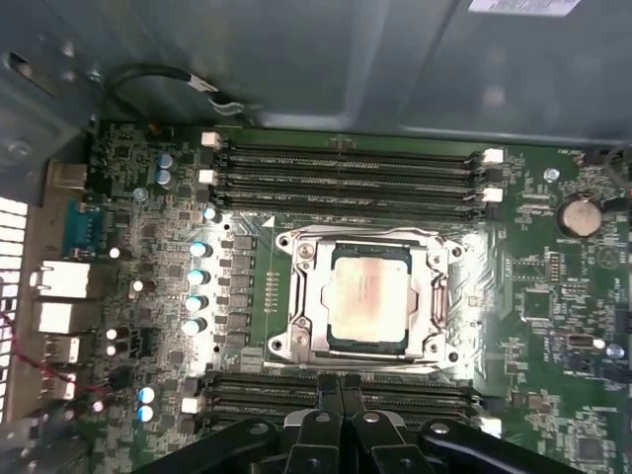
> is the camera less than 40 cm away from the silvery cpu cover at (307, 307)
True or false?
True.
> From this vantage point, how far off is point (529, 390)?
Estimated at 20.8 cm.
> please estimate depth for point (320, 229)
21.4 cm, roughly.
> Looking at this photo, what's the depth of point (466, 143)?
I'd estimate 21.8 cm.
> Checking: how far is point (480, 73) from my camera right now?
The camera is 15.4 cm from point (480, 73).
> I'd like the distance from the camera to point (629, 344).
Depth: 20.9 cm.
